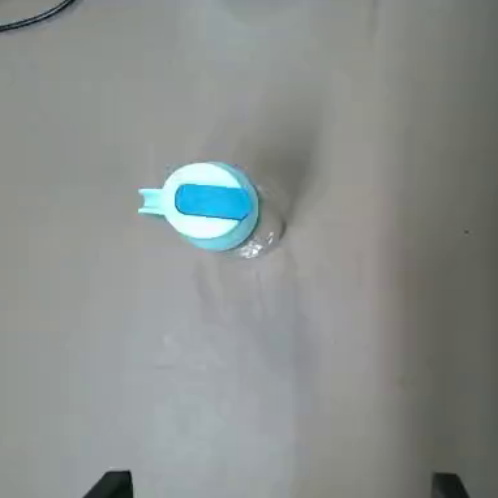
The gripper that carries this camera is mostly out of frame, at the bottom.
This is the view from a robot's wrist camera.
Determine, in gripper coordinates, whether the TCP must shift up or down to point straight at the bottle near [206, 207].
up
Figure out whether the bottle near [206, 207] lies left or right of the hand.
left
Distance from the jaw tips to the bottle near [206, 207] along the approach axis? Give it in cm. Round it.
21
